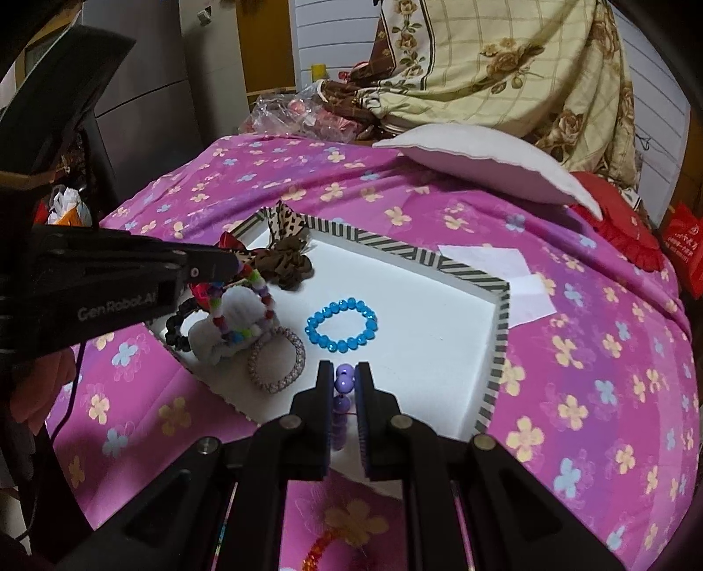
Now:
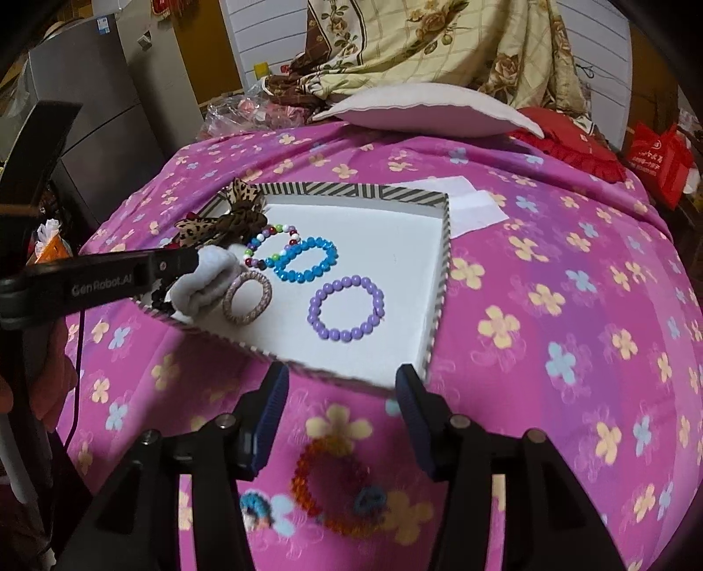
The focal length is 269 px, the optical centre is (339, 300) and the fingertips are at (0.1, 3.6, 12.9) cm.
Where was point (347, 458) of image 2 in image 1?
[360, 548]
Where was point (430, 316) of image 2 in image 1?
[470, 419]
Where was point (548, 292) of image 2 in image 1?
[575, 404]
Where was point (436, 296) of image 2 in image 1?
[482, 399]
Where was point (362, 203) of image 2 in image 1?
[416, 268]
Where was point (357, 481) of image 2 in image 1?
[365, 569]
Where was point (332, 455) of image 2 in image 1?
[347, 543]
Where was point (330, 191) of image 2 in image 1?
[384, 246]
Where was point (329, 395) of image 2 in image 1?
[352, 491]
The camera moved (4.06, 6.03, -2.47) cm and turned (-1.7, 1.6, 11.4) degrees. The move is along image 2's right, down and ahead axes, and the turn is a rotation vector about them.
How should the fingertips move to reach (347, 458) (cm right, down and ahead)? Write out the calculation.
In image 1: (360, 548)
Lens distortion: too large to triangulate
Depth: about 16.3 cm
Right of the camera: about 0.6 cm
Down from the camera: about 10.9 cm
Offset = (right, down, depth) - fingertips = (0.6, 10.9, 16.3) - (0.1, 3.6, 12.9) = (0.5, 7.3, 3.4) cm
Between the fingers? no
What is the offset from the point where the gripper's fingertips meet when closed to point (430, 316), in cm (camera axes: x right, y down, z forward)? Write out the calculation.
In image 1: (470, 419)
Lens distortion: too large to triangulate
Depth: about 21.5 cm
Right of the camera: about 7.6 cm
Down from the camera: about 1.3 cm
Offset = (right, down, depth) - fingertips = (7.6, 1.3, 21.5) - (0.1, 3.6, 12.9) = (7.5, -2.3, 8.6) cm
Between the fingers? no
